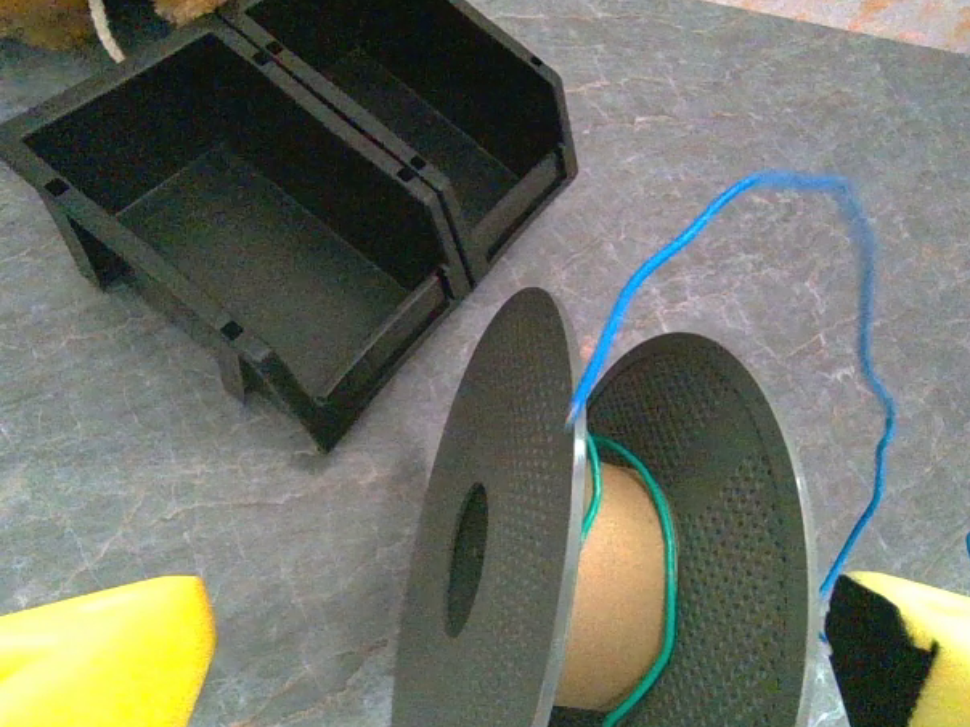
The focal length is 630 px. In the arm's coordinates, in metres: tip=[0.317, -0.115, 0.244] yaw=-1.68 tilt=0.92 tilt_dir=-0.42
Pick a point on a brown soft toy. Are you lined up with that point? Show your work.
Brown soft toy: at (48, 18)
Where the gripper would land, going straight down: (337, 634)
Offset right in the picture ≈ -0.176 m
Offset up in the picture ≈ 0.286 m
Picture right, in the arm's axes = (cos(yaw), sin(yaw)) = (cos(-1.68), sin(-1.68)) = (-0.109, -0.994)
Picture up, in the arm's axes = (-sin(yaw), cos(yaw)) = (0.994, -0.109)
Move = offset right · picture right + offset up · picture up = -0.176 · (-0.109, -0.994) + 0.286 · (0.994, -0.109) = (0.303, 0.144) m
Goal = tip + move = (0.317, -0.115) + (0.303, 0.144) = (0.620, 0.029) m
Distance to move = √(0.303² + 0.144²) = 0.335 m
Lined up (within 0.02 m)? 0.335 ≥ 0.02, so no
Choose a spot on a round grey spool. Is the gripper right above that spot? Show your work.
Round grey spool: at (487, 612)
Where the gripper would land, going straight down: (337, 634)
Offset right in the picture ≈ 0.027 m
Offset up in the picture ≈ 0.004 m
Picture right, in the arm's axes = (cos(yaw), sin(yaw)) = (cos(-1.68), sin(-1.68)) = (-0.109, -0.994)
Picture up, in the arm's axes = (-sin(yaw), cos(yaw)) = (0.994, -0.109)
Move = offset right · picture right + offset up · picture up = 0.027 · (-0.109, -0.994) + 0.004 · (0.994, -0.109) = (0.001, -0.027) m
Goal = tip + move = (0.317, -0.115) + (0.001, -0.027) = (0.318, -0.142) m
Distance to move = √(0.001² + (-0.027)²) = 0.027 m
Lined up (within 0.02 m)? 0.027 ≥ 0.02, so no
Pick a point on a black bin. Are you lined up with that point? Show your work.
Black bin: at (408, 63)
Where the gripper would land, going straight down: (337, 634)
Offset right in the picture ≈ 0.007 m
Offset up in the picture ≈ 0.342 m
Picture right, in the arm's axes = (cos(yaw), sin(yaw)) = (cos(-1.68), sin(-1.68)) = (-0.109, -0.994)
Picture up, in the arm's axes = (-sin(yaw), cos(yaw)) = (0.994, -0.109)
Move = offset right · picture right + offset up · picture up = 0.007 · (-0.109, -0.994) + 0.342 · (0.994, -0.109) = (0.339, -0.044) m
Goal = tip + move = (0.317, -0.115) + (0.339, -0.044) = (0.656, -0.159) m
Distance to move = √(0.339² + (-0.044)²) = 0.342 m
Lined up (within 0.02 m)? 0.342 ≥ 0.02, so no
